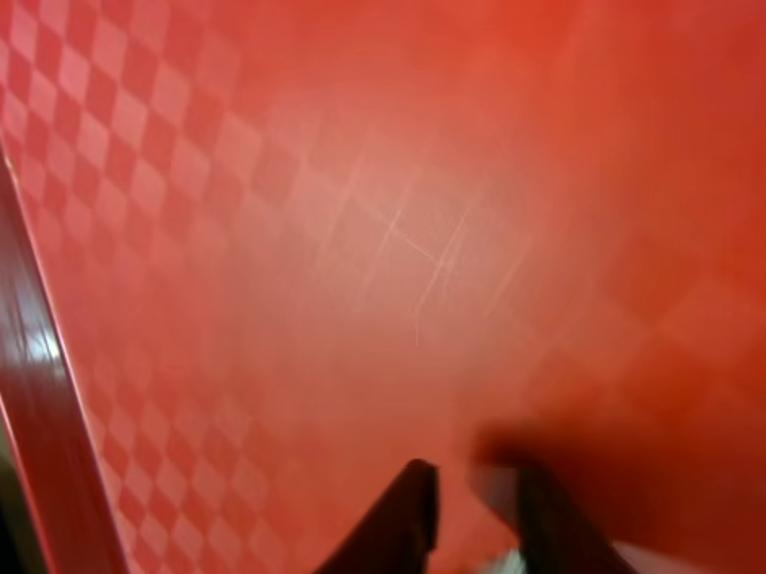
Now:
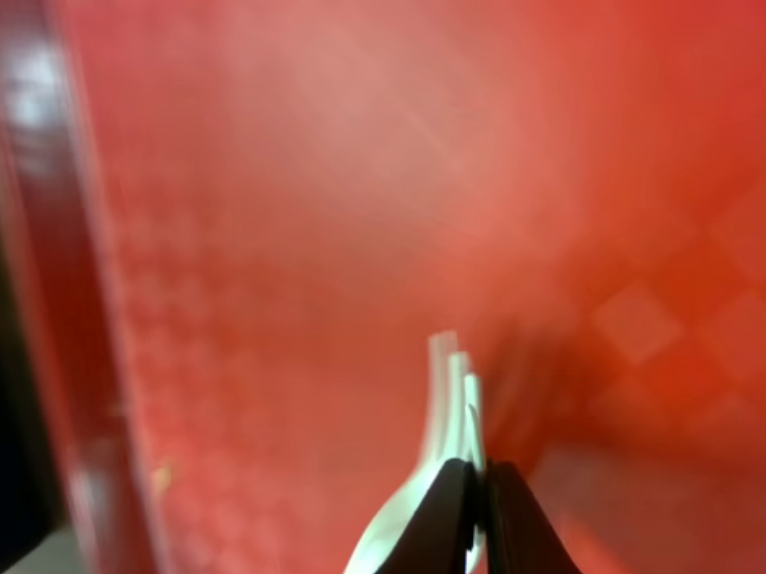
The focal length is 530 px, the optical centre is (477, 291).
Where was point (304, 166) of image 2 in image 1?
[269, 482]
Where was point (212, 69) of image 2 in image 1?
[185, 407]
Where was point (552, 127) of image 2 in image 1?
[449, 449]
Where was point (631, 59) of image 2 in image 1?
[495, 395]
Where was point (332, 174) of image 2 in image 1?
[291, 488]
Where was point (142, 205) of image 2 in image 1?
[150, 514]
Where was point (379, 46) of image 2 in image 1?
[305, 389]
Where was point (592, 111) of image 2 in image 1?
[477, 435]
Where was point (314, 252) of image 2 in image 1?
[291, 553]
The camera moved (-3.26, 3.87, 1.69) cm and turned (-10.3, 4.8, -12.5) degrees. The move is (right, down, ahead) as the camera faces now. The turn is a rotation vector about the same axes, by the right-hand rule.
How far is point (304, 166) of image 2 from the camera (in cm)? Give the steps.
Match in image 1: (269, 482)
Lens distortion: small
Corrected for the turn = (269, 482) rotated by (10.3, -4.8, 12.5) degrees = (199, 333)
Parallax in y = 333 − 166 = 167 px
Pixels from centre = 333 − 291 = 42 px
Depth = (focal length × move down − pixels from centre × move ahead) / parallax = (530 × 3.87 − 42 × 1.69) / 167 = (2051.1 − 70.98) / 167 = 1980.12 / 167 = 11.9 cm
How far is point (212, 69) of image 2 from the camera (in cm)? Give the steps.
Match in image 1: (185, 407)
Lens distortion: small
Corrected for the turn = (185, 407) rotated by (10.3, -4.8, 12.5) degrees = (120, 241)
Parallax in y = 241 − 69 = 172 px
Pixels from centre = 241 − 291 = -50 px
Depth = (focal length × move down − pixels from centre × move ahead) / parallax = (530 × 3.87 − (-50) × 1.69) / 172 = (2051.1 − (-84.5)) / 172 = 2135.6 / 172 = 12.4 cm
